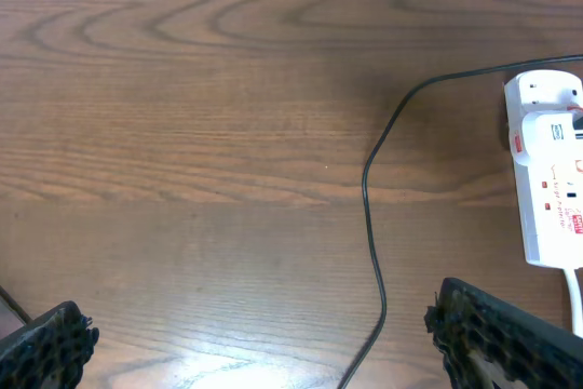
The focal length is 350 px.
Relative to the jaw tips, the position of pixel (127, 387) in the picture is lower.
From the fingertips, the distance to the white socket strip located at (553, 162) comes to 15.2 inches.
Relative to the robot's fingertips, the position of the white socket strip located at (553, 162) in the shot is higher.
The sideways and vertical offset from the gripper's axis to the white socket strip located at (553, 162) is 11.6 inches to the right and 1.6 inches down.
